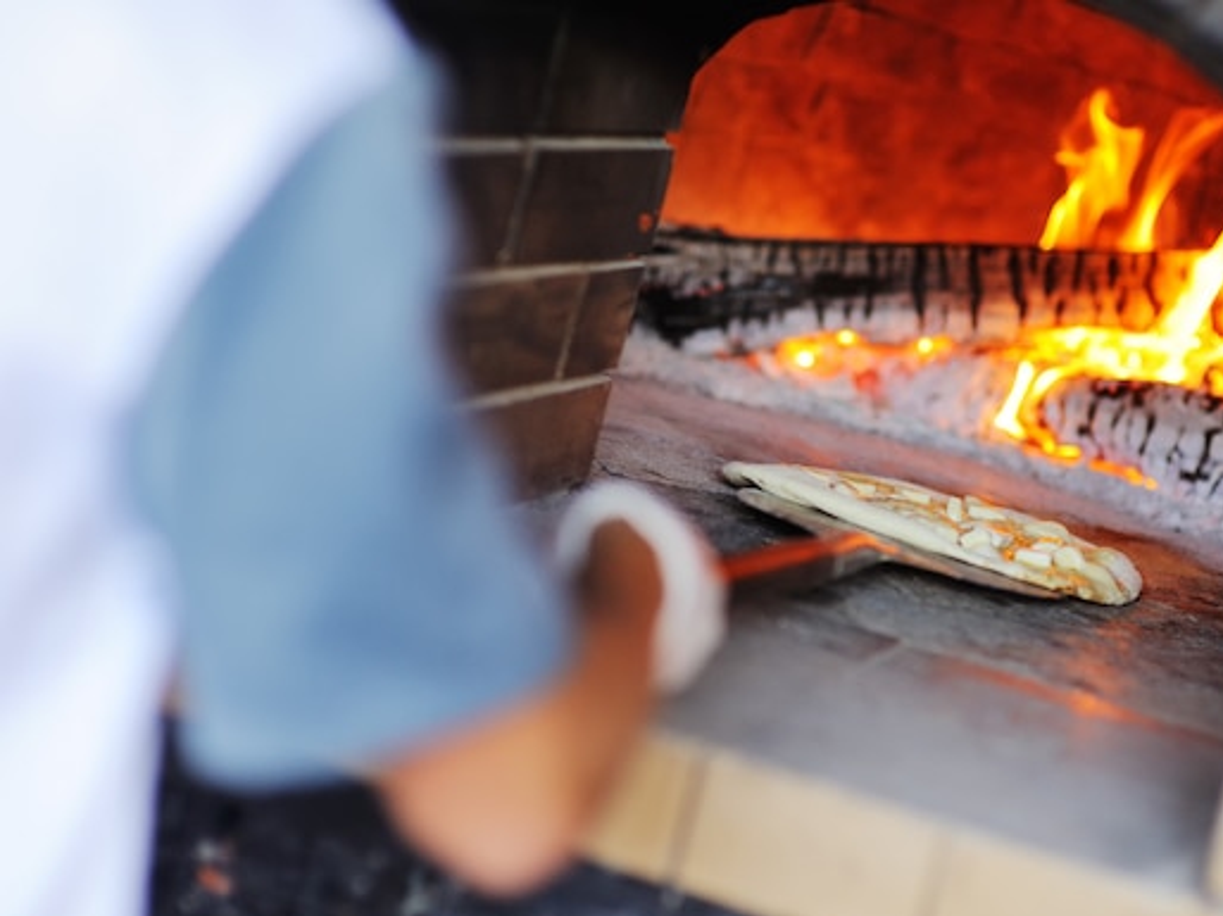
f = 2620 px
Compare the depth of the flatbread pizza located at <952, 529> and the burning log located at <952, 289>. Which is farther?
The burning log
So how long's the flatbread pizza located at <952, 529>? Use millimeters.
269 mm
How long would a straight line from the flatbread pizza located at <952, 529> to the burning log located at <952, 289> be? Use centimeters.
65.3 cm
